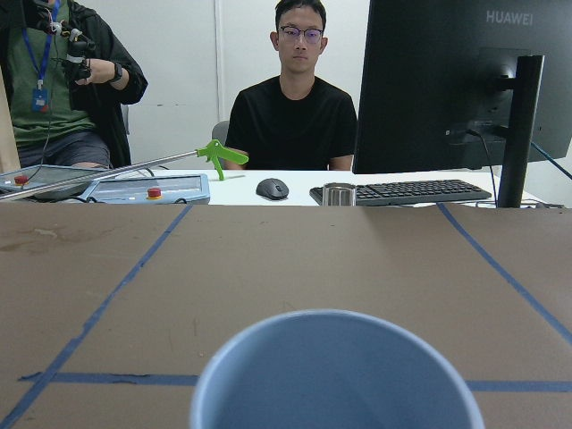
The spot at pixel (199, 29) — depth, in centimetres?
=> 238.3
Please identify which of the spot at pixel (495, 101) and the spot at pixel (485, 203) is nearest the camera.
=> spot at pixel (495, 101)
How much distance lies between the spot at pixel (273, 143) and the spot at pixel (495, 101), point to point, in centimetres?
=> 86.3
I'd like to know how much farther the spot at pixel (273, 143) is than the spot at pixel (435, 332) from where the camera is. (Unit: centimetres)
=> 116.3
